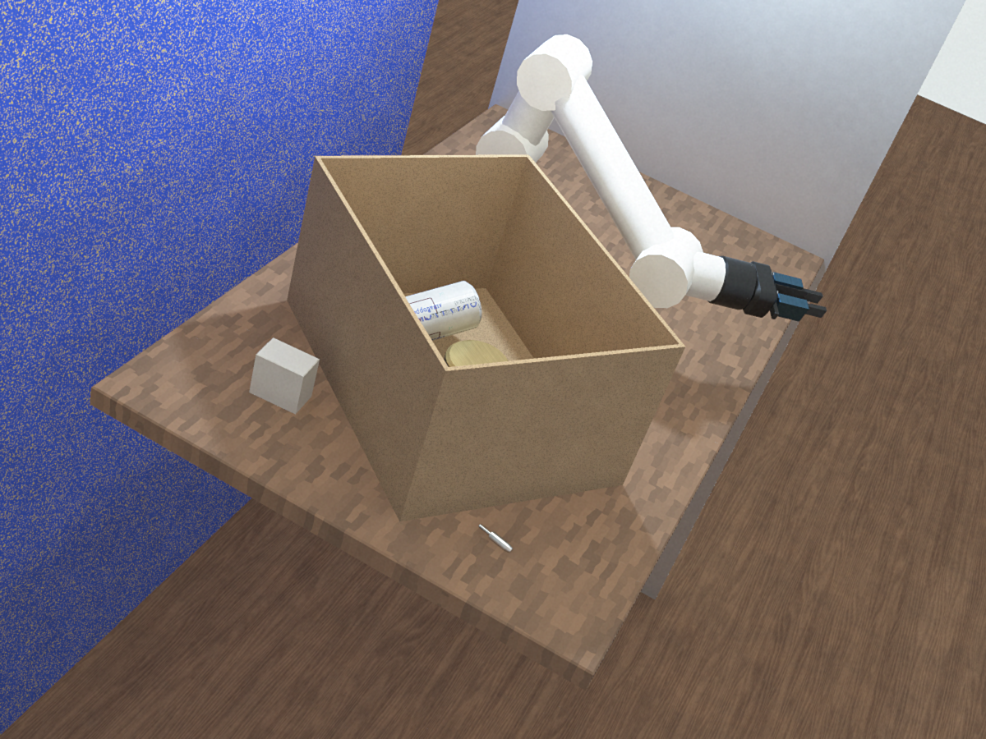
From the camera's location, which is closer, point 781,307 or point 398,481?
point 398,481

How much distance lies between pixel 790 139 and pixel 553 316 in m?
0.66

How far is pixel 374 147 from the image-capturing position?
224.3cm

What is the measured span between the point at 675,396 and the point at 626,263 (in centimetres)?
31.3

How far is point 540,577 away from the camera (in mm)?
1342

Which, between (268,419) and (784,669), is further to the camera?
(784,669)

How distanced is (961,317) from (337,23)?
2.72 meters

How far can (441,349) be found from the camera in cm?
160.8

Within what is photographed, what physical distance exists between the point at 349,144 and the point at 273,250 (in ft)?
0.79

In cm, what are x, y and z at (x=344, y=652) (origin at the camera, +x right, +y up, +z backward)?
(-27.8, -53.1, -230.1)

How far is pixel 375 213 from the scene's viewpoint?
1568 mm

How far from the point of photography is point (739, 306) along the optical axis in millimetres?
1619

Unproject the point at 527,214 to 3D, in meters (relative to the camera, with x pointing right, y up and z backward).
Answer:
(0.046, 0.205, -1.625)

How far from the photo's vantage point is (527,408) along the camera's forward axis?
131.7cm

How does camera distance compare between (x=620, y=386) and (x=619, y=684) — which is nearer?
(x=620, y=386)

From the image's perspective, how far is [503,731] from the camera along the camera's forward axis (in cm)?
225.7

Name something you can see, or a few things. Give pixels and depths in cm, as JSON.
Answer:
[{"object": "block", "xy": [283, 375], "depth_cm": 141.6}]

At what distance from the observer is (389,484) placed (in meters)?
1.37
